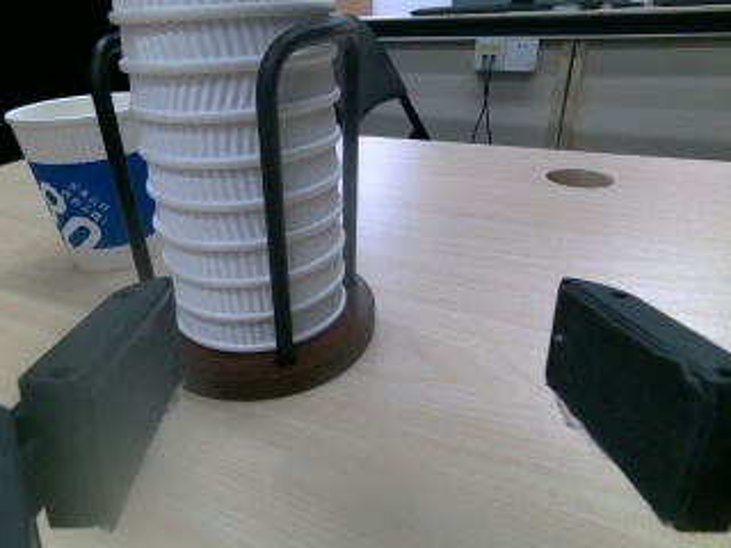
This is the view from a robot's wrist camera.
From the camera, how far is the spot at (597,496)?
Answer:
15.6 centimetres
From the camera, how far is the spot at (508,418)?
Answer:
18.4 centimetres
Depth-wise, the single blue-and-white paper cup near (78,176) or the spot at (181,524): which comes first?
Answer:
the spot at (181,524)
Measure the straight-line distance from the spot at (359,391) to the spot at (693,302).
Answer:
17.2 centimetres
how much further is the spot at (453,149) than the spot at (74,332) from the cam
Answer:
43.1 centimetres
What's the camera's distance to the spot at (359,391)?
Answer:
19.5 centimetres
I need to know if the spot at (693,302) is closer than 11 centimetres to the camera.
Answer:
nope
